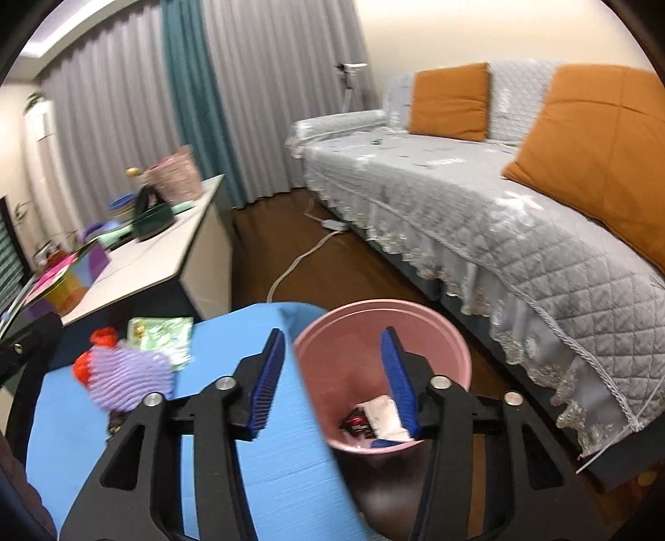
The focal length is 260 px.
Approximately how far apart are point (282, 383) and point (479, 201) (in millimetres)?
431

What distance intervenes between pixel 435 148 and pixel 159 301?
915 mm

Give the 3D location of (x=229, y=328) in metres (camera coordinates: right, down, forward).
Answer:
(-0.161, 0.087, 0.371)

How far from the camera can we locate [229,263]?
83.5 cm

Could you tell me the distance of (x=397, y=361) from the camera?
9.2 cm

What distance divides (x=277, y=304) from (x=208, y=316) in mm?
147

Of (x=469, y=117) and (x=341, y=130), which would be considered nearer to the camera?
(x=469, y=117)

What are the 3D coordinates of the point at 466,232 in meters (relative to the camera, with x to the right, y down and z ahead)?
(0.264, -0.080, 0.450)

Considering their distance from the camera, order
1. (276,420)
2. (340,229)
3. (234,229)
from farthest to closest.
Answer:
(234,229), (340,229), (276,420)

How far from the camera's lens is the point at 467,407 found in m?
0.06

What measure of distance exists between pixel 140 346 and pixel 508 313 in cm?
64.9

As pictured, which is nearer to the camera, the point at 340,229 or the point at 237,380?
the point at 237,380

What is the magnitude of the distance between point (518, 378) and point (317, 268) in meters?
0.83

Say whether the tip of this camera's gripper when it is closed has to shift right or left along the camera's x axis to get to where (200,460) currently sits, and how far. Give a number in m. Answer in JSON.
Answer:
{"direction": "left", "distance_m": 0.032}

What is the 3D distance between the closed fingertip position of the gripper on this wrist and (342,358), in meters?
0.33

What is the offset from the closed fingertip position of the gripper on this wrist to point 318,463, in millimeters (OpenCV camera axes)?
(-14, 142, 61)

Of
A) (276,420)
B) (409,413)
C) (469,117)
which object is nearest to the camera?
(409,413)

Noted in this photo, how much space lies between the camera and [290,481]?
0.580 feet

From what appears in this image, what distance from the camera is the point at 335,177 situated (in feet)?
3.55

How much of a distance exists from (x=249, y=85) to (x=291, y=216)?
1228 millimetres

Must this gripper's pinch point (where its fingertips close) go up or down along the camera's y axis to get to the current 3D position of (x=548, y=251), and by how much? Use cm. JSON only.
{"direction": "up", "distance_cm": 6.9}

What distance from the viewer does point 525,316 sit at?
34.5 cm

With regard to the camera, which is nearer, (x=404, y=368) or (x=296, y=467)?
(x=404, y=368)

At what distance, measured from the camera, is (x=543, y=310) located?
30.2 cm

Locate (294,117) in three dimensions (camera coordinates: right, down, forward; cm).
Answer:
(-32.5, -131.2, 186.3)

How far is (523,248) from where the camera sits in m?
0.32

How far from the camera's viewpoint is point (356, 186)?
2.910 feet
